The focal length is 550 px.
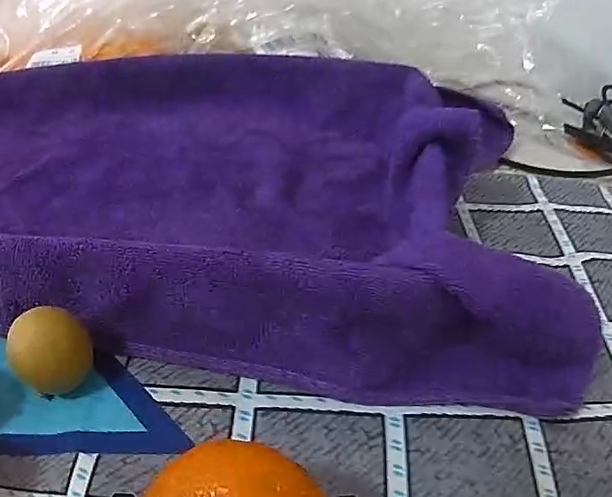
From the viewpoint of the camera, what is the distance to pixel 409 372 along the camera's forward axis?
14.8cm

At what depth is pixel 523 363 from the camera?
0.146 m

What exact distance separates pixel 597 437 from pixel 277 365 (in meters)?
0.100

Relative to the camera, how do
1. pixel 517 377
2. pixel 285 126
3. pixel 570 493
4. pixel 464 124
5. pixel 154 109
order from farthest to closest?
1. pixel 154 109
2. pixel 285 126
3. pixel 464 124
4. pixel 517 377
5. pixel 570 493

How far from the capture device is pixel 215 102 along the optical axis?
12.38 inches

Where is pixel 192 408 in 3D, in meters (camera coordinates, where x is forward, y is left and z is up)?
(0.148, 0.032, -0.045)

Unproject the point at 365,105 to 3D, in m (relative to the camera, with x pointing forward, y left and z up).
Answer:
(0.295, -0.034, 0.080)

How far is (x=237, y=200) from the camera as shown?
0.740ft

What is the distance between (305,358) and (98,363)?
0.066m

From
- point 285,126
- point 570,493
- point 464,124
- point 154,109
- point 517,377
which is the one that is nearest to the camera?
point 570,493

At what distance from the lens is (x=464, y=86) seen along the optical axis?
359 mm

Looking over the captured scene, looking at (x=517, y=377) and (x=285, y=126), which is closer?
(x=517, y=377)

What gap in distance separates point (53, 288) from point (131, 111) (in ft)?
0.636

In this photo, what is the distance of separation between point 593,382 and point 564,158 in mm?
186

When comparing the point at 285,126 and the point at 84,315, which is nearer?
the point at 84,315

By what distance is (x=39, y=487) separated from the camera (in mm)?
123

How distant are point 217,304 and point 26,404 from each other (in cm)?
6.8

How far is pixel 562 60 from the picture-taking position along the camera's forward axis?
44.5cm

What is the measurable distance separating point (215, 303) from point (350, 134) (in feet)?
0.551

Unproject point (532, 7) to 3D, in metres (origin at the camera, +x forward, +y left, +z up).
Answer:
(0.353, -0.169, 0.186)

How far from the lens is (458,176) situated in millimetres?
208

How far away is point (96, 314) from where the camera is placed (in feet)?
0.516

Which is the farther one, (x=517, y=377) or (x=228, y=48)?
(x=228, y=48)
